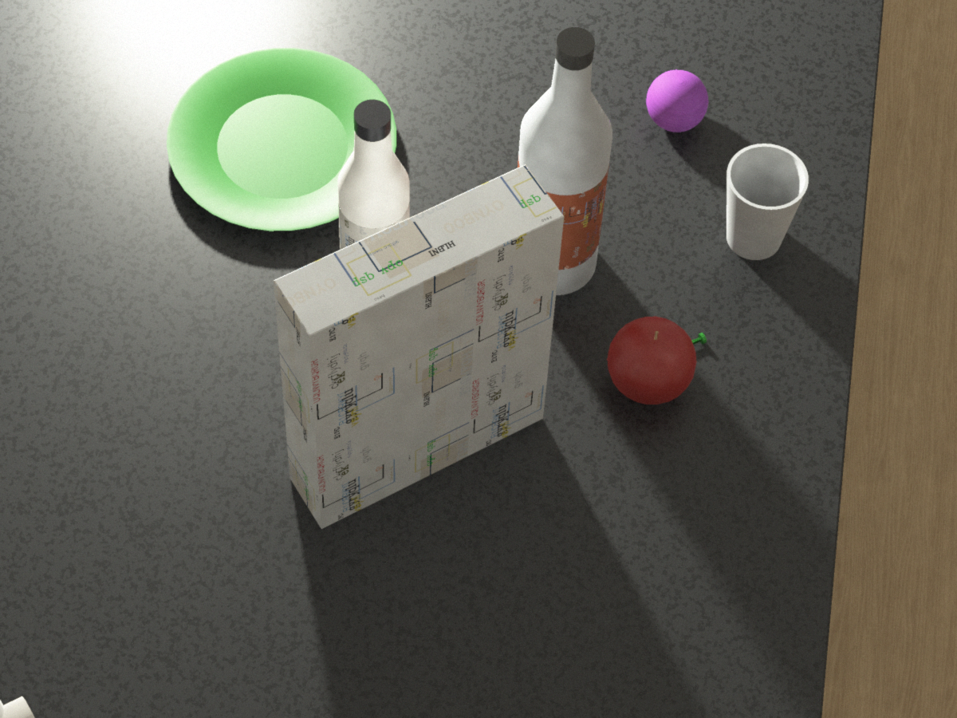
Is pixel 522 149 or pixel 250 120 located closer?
pixel 522 149

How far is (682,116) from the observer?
2.087m

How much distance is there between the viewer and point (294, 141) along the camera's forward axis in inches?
82.78

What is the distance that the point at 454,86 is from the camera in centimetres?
214.7

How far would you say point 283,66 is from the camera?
2137mm

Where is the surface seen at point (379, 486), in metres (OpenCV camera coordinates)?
(-0.082, 0.105, 1.892)

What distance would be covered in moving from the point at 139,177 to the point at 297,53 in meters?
0.193

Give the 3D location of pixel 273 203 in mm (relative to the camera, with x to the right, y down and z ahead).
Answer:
(-184, -139, 2061)

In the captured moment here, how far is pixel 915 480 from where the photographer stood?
281.8cm

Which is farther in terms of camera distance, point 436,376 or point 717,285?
point 717,285

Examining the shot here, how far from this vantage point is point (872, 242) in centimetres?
300.5

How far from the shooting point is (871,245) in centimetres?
300.2

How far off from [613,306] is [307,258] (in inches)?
10.82

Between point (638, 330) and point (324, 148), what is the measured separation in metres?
0.364

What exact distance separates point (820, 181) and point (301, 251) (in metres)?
0.478

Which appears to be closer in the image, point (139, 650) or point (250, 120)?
point (139, 650)

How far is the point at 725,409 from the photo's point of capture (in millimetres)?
1969

